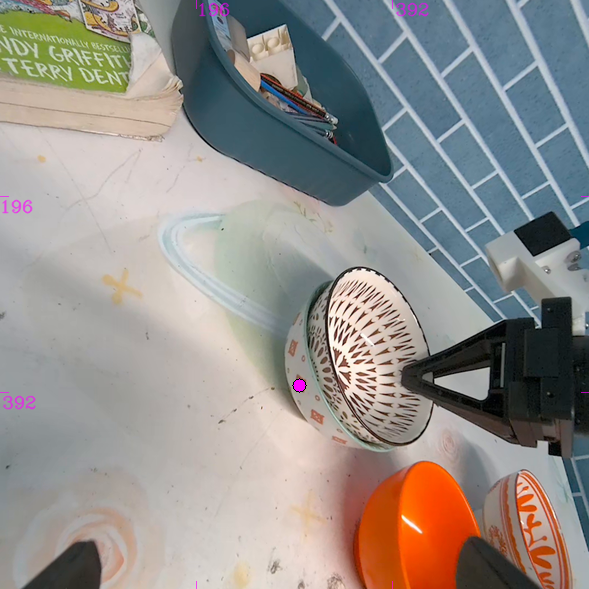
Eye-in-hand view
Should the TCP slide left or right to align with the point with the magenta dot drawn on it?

Right

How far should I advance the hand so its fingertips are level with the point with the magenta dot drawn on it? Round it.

14 centimeters

